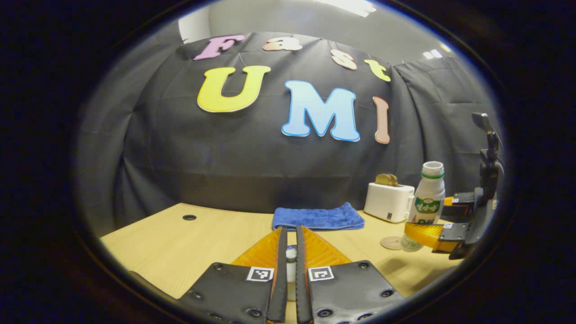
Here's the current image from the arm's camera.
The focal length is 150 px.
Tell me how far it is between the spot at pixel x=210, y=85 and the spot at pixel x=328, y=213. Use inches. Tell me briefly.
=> Looks like 34.2 inches.
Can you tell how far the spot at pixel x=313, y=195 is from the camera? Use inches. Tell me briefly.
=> Its depth is about 24.0 inches.
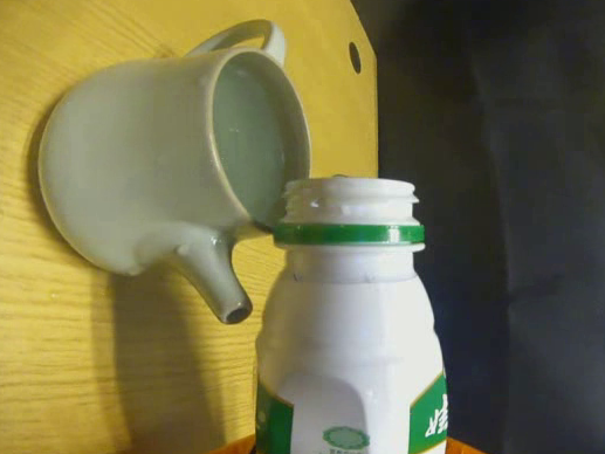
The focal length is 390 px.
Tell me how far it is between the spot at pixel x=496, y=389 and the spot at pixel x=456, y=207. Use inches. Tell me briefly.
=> Looks like 11.2 inches.
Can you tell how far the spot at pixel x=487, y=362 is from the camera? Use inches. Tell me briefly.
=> Its depth is about 15.5 inches.
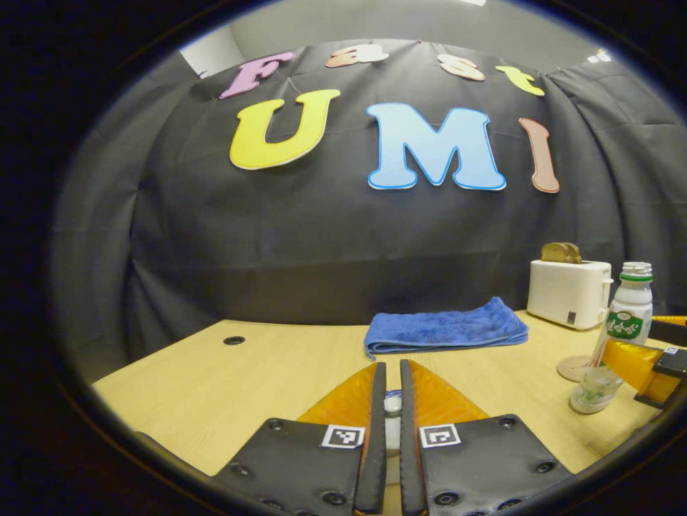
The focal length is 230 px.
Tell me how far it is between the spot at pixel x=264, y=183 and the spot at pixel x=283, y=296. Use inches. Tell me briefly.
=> Looks like 13.7 inches.
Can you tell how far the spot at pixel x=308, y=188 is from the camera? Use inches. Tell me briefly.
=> Its depth is about 22.2 inches.
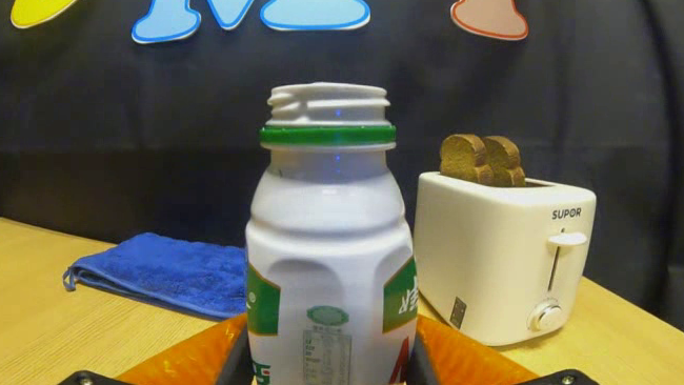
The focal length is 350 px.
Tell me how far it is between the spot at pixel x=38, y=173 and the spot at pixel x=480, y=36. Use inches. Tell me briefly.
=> Looks like 31.5 inches.
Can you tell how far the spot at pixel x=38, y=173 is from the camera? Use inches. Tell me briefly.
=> Its depth is about 17.0 inches.
